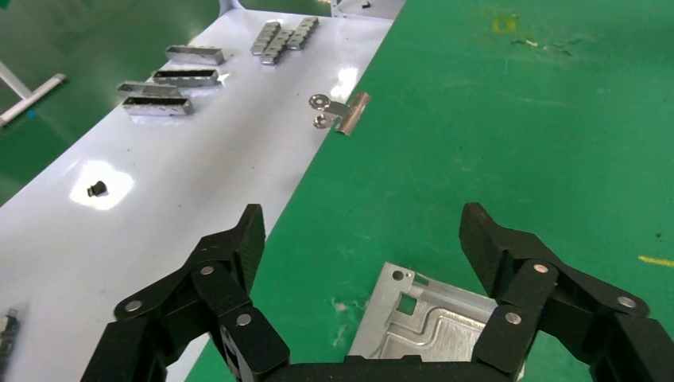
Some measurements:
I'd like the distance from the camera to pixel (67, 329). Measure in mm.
378
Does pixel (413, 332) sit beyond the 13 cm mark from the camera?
yep
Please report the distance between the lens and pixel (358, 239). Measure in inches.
11.5
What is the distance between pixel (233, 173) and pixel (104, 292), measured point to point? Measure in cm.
21.6
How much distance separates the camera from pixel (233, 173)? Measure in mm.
506
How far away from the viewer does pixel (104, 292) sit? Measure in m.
0.402
